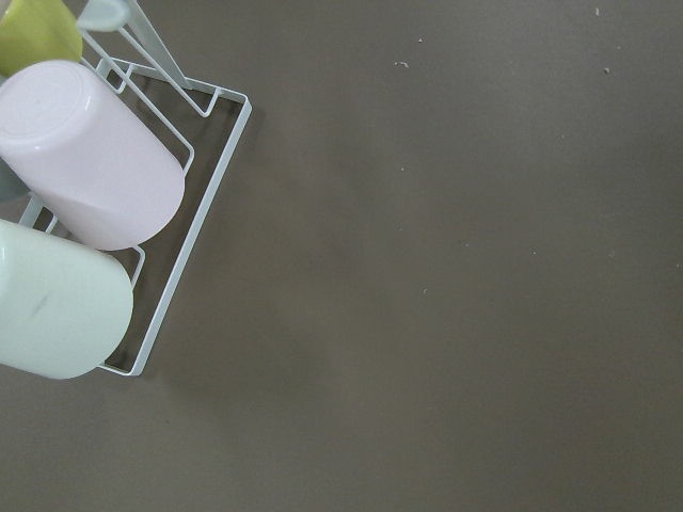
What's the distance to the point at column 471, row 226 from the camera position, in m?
about 0.370 m
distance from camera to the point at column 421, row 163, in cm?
about 38.4 cm
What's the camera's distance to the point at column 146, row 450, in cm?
about 34.7 cm
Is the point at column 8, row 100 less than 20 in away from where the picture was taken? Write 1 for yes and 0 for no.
1
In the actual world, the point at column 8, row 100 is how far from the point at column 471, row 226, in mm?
about 293 mm
